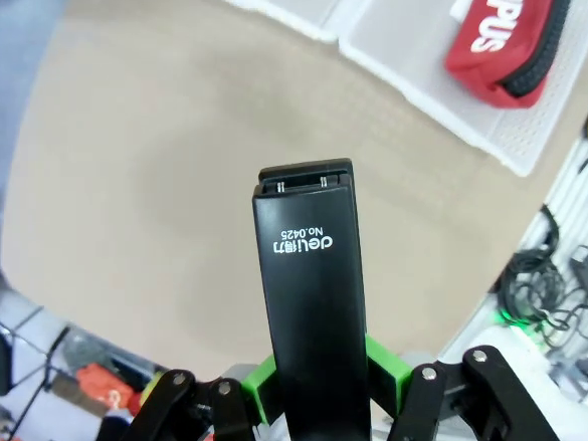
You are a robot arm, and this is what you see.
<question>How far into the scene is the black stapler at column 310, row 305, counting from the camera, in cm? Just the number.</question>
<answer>10.3</answer>
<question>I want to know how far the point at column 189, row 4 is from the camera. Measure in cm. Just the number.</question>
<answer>29.8</answer>
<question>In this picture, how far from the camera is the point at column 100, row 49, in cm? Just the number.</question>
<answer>30.4</answer>
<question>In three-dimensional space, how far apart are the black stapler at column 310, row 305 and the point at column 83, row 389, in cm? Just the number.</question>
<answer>172.3</answer>
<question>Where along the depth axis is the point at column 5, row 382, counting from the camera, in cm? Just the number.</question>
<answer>105.9</answer>
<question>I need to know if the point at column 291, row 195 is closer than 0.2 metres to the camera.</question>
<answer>yes</answer>
